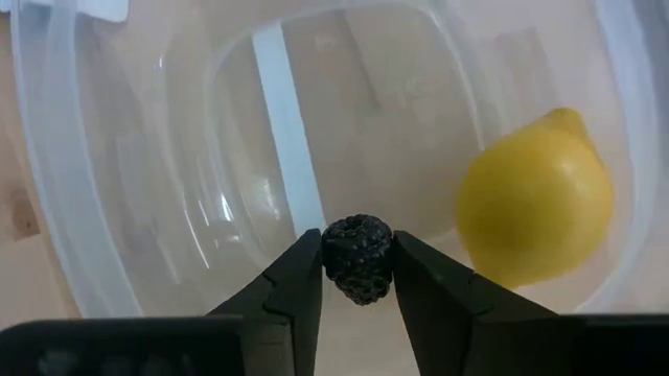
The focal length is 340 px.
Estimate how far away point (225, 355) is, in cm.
3.6
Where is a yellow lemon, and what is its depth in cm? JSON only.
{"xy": [533, 207], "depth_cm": 9.5}
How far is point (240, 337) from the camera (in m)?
0.037
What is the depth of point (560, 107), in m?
0.141
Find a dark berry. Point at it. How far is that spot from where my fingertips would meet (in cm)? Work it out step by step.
Where the fingertips would meet: pixel (365, 245), depth: about 10.9 cm
Dark berry: pixel (356, 257), depth: about 9.5 cm
Forward = object depth - fingertip depth = 9.5 - 10.9 = -1.4 cm
Right of the fingertips: about -0.4 cm
Down from the fingertips: about 0.1 cm
Total distance = sqrt(forward^2 + right^2 + down^2) = sqrt((-1.4)^2 + (-0.4)^2 + 0.1^2) = 1.5 cm
